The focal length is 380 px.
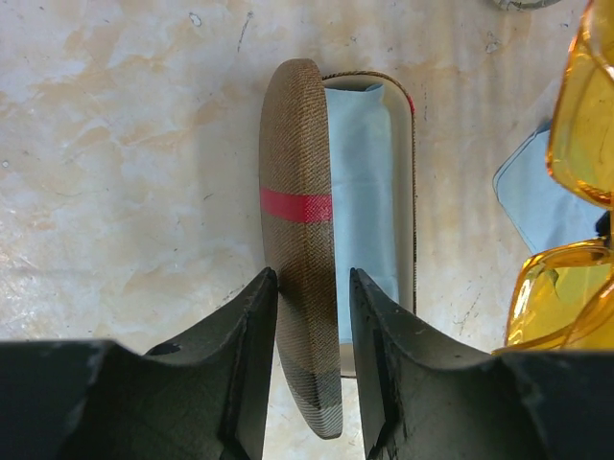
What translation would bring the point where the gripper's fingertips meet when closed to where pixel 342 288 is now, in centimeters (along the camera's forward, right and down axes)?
(4.5, 1.5, 1.1)

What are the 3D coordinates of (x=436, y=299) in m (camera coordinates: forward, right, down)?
(0.246, 0.082, 0.045)

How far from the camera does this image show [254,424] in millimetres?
93

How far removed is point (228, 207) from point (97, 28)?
0.311ft

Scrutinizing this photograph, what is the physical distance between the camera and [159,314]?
0.625 feet

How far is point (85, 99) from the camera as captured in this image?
0.16m

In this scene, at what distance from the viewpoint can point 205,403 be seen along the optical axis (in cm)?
5.4

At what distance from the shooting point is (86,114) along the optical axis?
0.532 ft

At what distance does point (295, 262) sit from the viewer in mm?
137

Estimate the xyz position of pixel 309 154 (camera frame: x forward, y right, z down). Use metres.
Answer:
(0.125, -0.001, -0.025)

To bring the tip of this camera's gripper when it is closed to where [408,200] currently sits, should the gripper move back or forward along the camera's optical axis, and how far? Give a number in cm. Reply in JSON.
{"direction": "forward", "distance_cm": 4.0}

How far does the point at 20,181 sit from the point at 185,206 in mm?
69

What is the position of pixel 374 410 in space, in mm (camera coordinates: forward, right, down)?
(85, 14, 41)

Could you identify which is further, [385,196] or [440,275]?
[440,275]

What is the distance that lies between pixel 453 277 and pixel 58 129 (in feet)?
0.76

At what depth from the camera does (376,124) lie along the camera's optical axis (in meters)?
0.18

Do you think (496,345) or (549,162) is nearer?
(549,162)

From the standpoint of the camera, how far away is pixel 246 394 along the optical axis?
8.1 cm

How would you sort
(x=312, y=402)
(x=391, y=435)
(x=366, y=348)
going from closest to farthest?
(x=391, y=435)
(x=366, y=348)
(x=312, y=402)

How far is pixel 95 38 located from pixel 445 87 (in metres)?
0.18

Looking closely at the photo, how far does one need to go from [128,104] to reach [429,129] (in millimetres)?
159

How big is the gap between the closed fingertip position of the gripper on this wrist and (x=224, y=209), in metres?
0.07

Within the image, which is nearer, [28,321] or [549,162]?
[549,162]

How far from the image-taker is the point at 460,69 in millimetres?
216

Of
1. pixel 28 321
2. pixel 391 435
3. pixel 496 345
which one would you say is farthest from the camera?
pixel 496 345

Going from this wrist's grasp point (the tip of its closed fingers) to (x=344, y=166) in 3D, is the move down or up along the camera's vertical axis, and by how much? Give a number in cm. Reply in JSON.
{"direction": "up", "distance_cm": 5.0}

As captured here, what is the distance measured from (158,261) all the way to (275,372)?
93 mm
